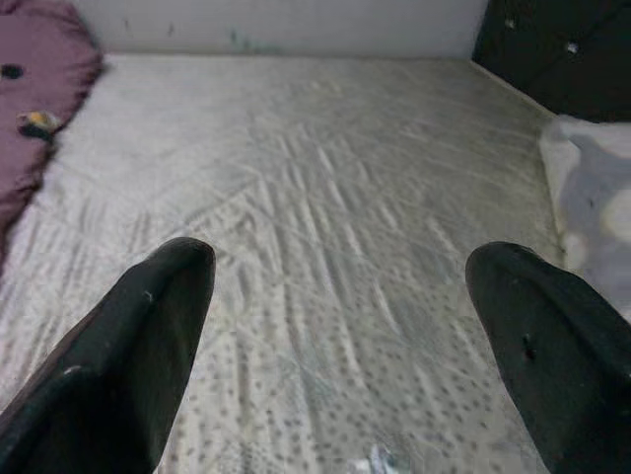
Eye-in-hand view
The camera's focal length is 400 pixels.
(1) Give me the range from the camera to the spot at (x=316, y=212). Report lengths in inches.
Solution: 26.2 inches
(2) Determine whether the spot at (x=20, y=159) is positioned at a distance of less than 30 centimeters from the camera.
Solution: no
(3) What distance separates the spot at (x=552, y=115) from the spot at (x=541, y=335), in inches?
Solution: 47.9 inches
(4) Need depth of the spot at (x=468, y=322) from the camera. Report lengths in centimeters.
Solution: 51.7 centimeters
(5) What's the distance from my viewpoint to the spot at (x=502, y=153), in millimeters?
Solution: 891 millimeters
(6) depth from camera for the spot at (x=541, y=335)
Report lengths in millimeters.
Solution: 71 millimeters
